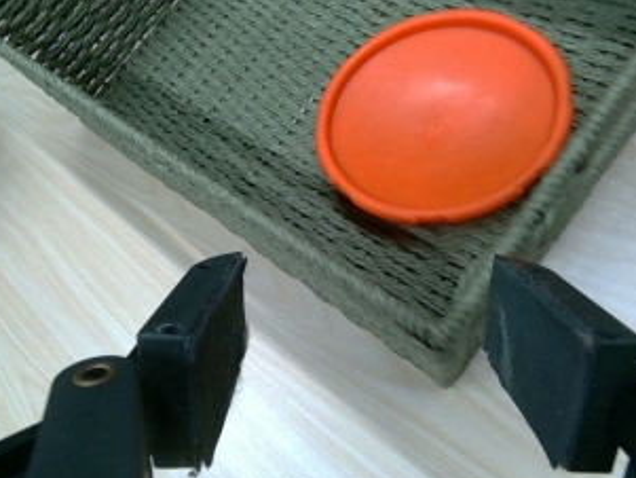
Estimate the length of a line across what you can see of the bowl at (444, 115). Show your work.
True size ≈ 14.7 cm
Opposite edges: (318, 116), (571, 116)
Size in pixels = 571 - 318 = 253 px
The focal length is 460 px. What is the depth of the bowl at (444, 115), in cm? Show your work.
Distance from the camera = focal length * true size / size in pixels = 460 * 14.7 / 253 = 26.7 cm
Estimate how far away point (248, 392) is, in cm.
27.9
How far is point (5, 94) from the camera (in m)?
0.470
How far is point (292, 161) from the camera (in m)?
0.322
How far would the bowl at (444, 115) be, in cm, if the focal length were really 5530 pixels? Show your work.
Distance from the camera = focal length * true size / size in pixels = 5530 * 14.7 / 253 = 321.3 cm
